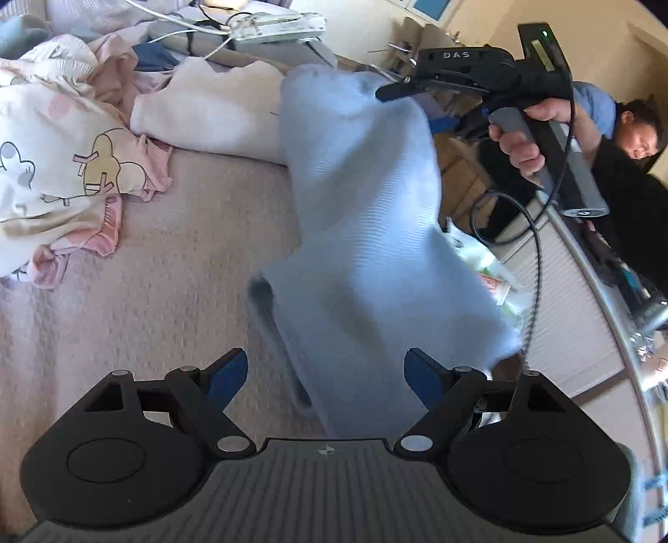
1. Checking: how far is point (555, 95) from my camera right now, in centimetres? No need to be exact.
17 cm.
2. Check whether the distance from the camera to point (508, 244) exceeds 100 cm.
No.
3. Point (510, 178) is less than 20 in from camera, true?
No.
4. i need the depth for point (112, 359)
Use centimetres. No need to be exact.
15 cm.
